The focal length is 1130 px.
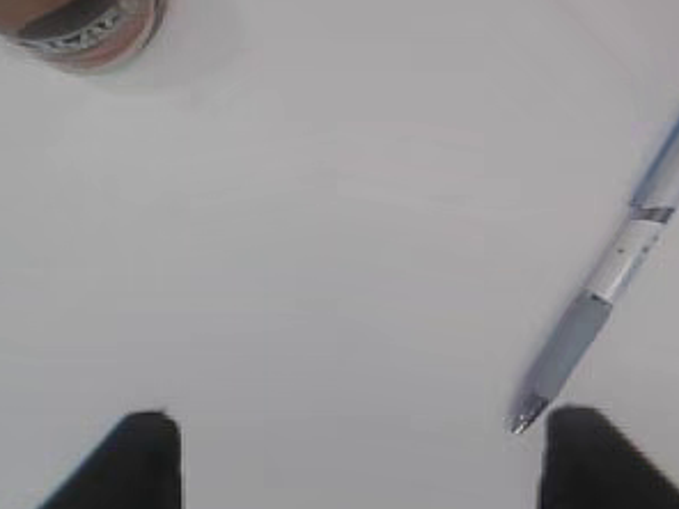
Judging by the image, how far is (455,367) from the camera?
404mm

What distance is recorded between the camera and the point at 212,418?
0.407 metres

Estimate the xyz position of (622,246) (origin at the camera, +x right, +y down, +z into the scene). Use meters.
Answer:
(0.099, -0.003, 0.395)

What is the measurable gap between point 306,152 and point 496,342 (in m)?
0.096

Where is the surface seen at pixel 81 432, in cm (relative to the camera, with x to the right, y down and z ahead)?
(-9.2, 6.3, 40.8)

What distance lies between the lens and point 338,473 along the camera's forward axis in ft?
1.330

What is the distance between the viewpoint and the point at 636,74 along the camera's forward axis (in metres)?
0.402

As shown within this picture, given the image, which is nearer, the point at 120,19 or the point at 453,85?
the point at 120,19

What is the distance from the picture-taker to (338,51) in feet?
1.329

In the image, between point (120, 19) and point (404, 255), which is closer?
point (120, 19)

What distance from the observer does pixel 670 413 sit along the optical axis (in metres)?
0.402

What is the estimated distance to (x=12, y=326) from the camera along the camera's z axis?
1.339 feet

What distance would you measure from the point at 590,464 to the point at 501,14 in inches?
12.56

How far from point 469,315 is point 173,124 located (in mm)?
127

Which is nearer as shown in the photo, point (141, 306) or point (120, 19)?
point (120, 19)

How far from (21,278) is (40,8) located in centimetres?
12.4

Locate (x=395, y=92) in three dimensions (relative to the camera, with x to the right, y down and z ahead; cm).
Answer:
(2.0, -5.8, 40.5)

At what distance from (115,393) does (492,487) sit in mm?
138

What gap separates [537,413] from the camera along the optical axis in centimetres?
39.8

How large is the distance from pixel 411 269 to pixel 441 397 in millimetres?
47

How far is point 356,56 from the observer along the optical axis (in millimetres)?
405
